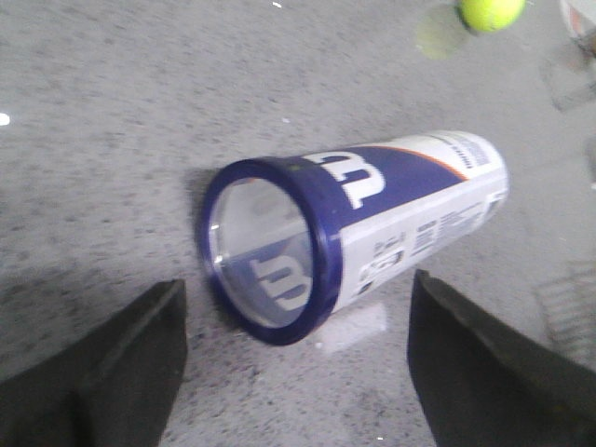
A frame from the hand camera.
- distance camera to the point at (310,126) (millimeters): 297
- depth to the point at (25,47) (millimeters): 189
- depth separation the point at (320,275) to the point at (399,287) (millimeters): 145
